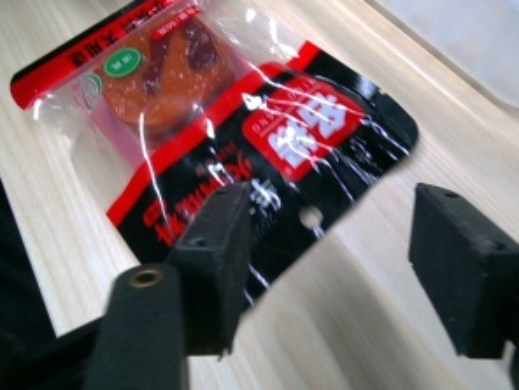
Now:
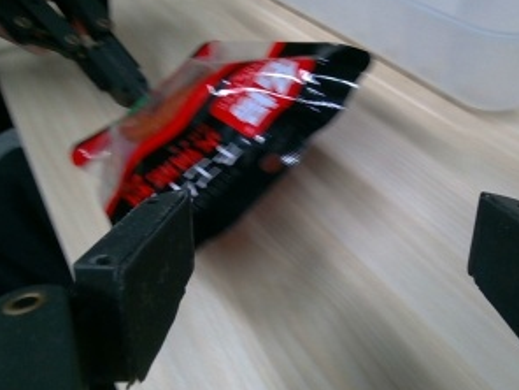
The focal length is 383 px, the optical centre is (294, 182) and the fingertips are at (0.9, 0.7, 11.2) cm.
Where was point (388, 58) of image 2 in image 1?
[412, 27]
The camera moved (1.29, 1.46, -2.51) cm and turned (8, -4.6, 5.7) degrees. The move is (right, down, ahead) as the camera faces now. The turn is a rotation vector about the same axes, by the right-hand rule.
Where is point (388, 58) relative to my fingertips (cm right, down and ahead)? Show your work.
Same point in image 1: (412, 27)
Lens distortion: small
Corrected for the turn = (412, 27) rotated by (-8, 4.6, -5.7) degrees = (427, 71)
Shift in x = 427 − 388 = 39 px
Pixels from centre = 427 − 294 = 133 px
Depth = (focal length × move right − pixels from centre × move ahead) ÷ shift = (383 × 1.29 − 133 × (-2.51)) ÷ 39 = (494.07 − (-333.83)) ÷ 39 = 827.9 ÷ 39 = 21.2 cm
Right of the camera = (x − centre x) × depth ÷ focal length = (388 − 294) × 21.2 ÷ 383 = 5.2 cm
Down from the camera = (y − centre y) × depth ÷ focal length = (58 − 182) × 21.2 ÷ 383 = -6.9 cm
Offset = (right, down, depth) − fingertips = (5.2, -6.9, 21.2) − (0.9, 0.7, 11.2) = (4.3, -7.6, 10.0) cm
If I closed now, would that point be between the fingertips? no
